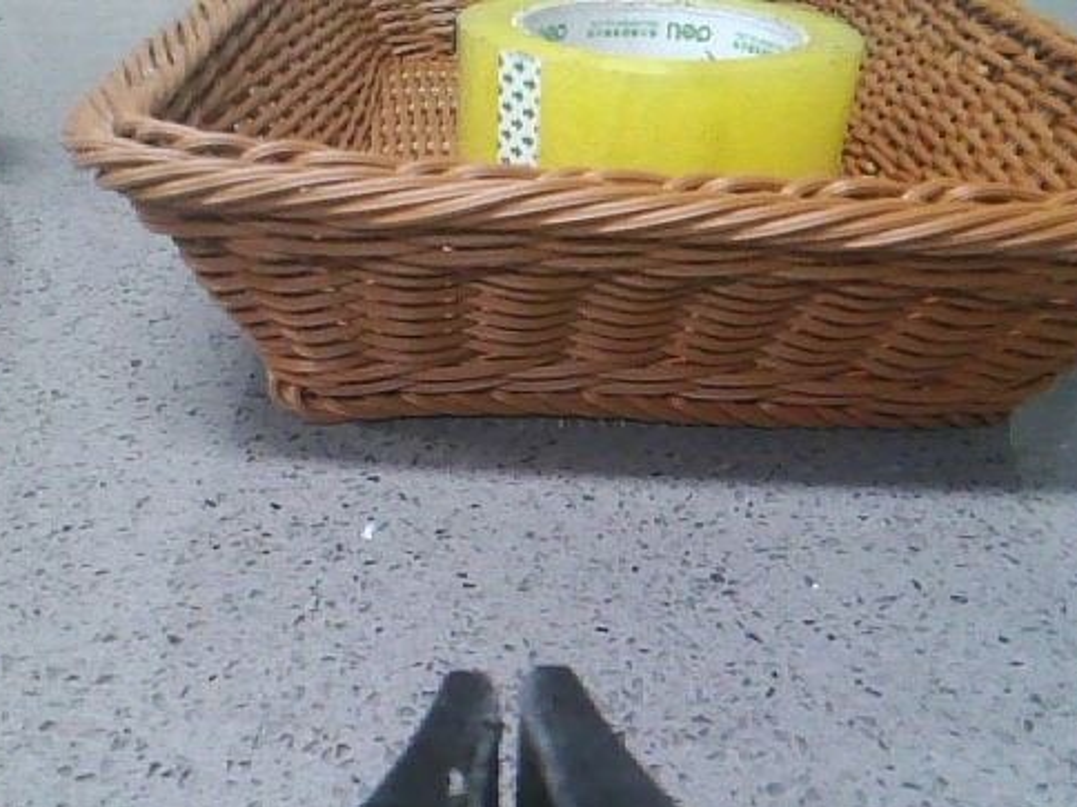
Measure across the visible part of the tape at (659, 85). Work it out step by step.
Real span: about 10.5 cm
Edge pixels: (459, 88), (857, 88)
Apparent span = 857 - 459 = 398 px
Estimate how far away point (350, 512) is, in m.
0.222
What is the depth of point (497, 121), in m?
0.285
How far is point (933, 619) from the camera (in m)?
0.202
